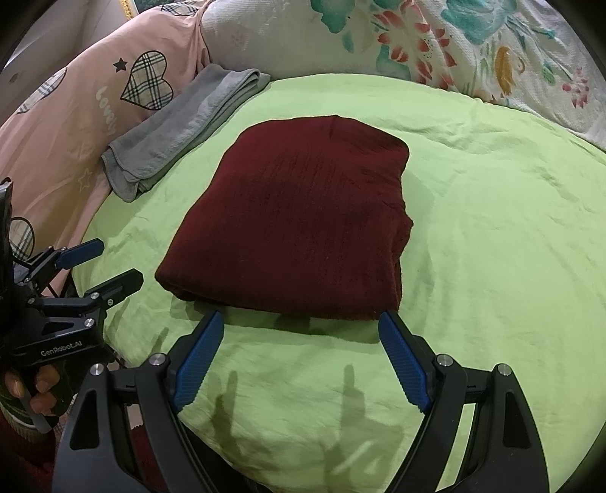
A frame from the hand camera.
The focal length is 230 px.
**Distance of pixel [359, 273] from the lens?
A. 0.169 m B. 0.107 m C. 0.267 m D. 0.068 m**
A

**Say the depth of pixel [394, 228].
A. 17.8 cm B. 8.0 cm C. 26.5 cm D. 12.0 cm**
A

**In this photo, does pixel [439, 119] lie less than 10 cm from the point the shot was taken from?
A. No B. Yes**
A

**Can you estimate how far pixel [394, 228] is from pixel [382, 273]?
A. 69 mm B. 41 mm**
B

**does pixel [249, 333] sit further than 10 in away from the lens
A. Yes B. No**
B

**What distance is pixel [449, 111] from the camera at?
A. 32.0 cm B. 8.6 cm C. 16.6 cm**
A

